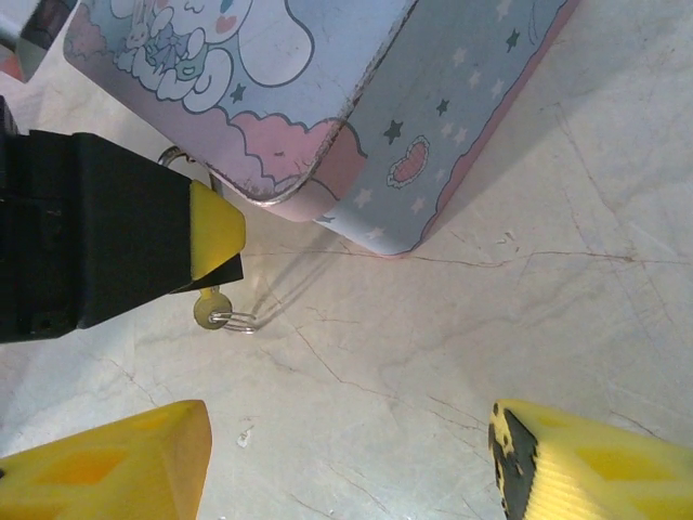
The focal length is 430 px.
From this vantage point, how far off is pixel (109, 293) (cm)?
approx. 13.3 centimetres
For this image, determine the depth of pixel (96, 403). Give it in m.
approx. 0.244 metres
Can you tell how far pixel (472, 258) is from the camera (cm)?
approx. 14.9 centimetres
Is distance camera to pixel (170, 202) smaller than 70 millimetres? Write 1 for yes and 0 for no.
0
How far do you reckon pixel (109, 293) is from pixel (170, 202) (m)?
approx. 0.035 metres
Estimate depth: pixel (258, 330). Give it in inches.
approx. 7.6 inches
